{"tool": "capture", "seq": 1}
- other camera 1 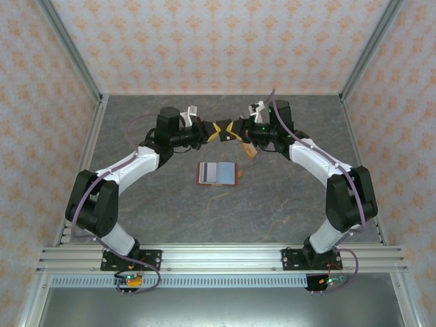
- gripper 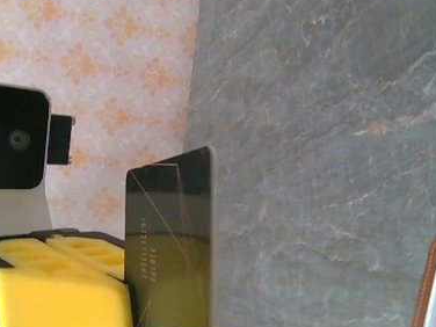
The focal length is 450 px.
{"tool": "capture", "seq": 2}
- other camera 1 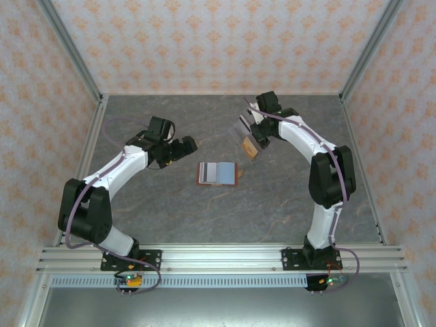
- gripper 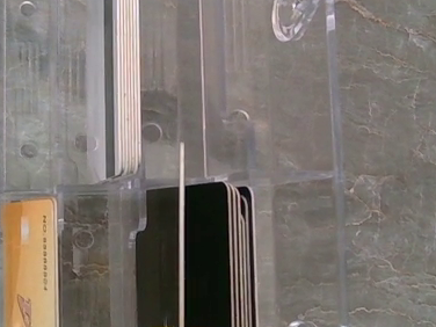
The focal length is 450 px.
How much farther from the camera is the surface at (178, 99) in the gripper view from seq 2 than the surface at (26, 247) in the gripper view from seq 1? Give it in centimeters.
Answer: 6.4
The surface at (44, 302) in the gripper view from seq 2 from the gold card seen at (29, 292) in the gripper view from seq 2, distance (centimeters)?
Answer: 1.2
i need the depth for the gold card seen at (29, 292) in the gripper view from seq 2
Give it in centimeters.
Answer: 15.2
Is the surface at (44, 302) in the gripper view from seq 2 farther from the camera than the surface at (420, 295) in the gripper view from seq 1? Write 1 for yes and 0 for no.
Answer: 0
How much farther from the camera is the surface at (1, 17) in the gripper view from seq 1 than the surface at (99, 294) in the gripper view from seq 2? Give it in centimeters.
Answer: 44.0
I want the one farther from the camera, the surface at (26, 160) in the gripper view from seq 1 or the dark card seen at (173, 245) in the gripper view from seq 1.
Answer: surface at (26, 160) in the gripper view from seq 1
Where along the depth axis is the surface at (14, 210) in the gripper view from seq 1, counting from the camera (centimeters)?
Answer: 17.5
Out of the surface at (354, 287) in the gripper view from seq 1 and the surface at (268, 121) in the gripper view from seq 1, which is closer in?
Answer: surface at (354, 287) in the gripper view from seq 1
